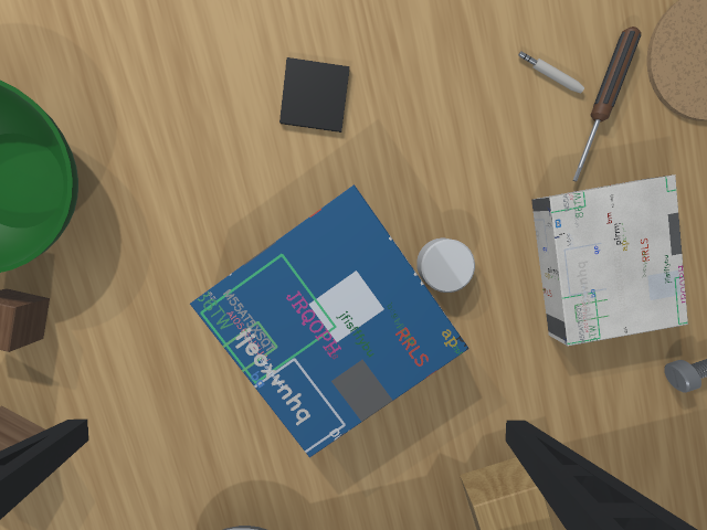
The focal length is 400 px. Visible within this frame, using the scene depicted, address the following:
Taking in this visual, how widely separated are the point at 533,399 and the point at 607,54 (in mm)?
266

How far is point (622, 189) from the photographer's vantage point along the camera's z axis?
27.3 centimetres

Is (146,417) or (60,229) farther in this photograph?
(146,417)

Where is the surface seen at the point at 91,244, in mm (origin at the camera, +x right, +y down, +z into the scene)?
(-198, -15, 300)

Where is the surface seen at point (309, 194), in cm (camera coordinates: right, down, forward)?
(-3.3, -5.3, 29.8)

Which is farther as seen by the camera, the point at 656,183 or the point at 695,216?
the point at 695,216

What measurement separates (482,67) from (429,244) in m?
0.134

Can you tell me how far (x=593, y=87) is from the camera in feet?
0.961

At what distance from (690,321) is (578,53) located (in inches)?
8.87

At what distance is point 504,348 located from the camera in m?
0.314

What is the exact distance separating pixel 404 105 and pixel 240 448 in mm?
296

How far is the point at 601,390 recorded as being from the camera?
0.319 metres

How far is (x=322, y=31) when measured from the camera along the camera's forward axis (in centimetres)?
28.6

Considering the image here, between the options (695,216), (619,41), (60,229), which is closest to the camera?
(60,229)

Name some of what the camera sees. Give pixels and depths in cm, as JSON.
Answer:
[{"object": "plug", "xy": [554, 73], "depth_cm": 28.5}, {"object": "block", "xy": [505, 498], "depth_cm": 28.8}, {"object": "box", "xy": [330, 322], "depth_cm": 26.3}, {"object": "tile", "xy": [314, 94], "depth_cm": 28.6}, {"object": "cylinder", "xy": [445, 265], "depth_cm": 28.4}, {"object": "screwdriver", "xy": [611, 84], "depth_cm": 28.1}]

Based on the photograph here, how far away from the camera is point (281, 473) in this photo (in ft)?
1.060

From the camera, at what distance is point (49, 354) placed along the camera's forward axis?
309 mm

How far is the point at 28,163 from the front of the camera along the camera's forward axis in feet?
0.947
